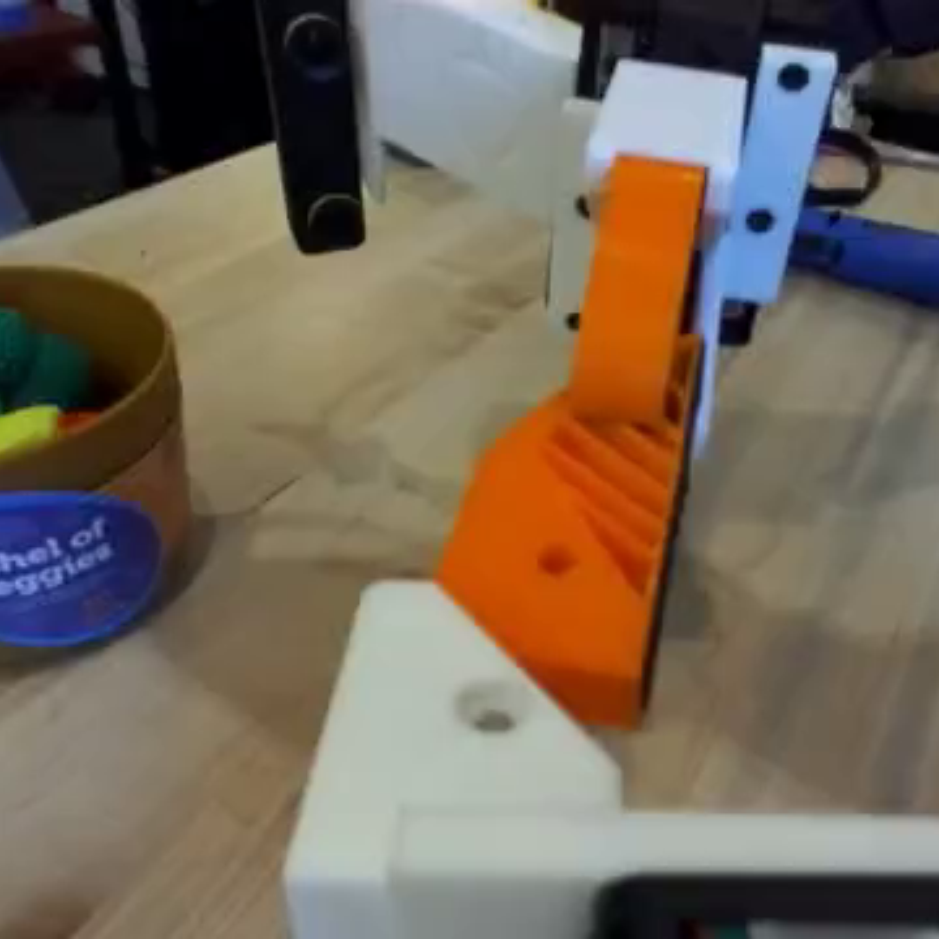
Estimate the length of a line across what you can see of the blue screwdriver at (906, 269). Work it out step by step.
Physical size: about 4.3 cm
Edges: (901, 295), (915, 231)
Size in the image = sqrt((915 - 901)^2 + (295 - 231)^2) = 66 px
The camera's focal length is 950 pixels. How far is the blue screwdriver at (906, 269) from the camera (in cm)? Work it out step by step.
Distance = focal length * physical size / size in the image = 950 * 4.3 / 66 = 61.9 cm
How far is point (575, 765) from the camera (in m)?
0.098
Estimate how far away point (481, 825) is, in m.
0.089
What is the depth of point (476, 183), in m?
0.308
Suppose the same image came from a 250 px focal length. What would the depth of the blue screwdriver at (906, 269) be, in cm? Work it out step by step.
Distance = focal length * physical size / size in the image = 250 * 4.3 / 66 = 16.3 cm
